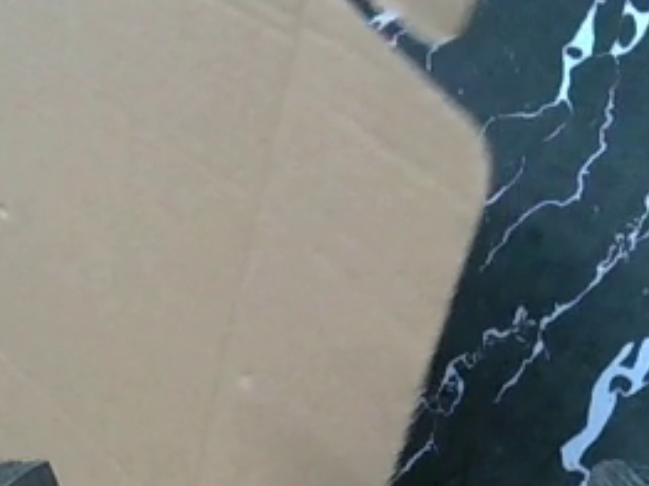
(1) For this image, determine the depth of the spot at <407, 251>.
Solution: 0.170 metres.
(2) For the log: distance between the spot at <509, 3> and the spot at <112, 120>?
Solution: 0.212 metres.
(3) How far off is the spot at <439, 122> from the spot at <407, 251>?
Solution: 0.023 metres.
(4) depth of the spot at <509, 3>
Solution: 0.388 metres.
(5) Find the depth of the spot at <112, 120>.
Solution: 0.225 metres.
(6) Give the depth of the spot at <439, 122> relative to the camera.
Solution: 0.161 metres.
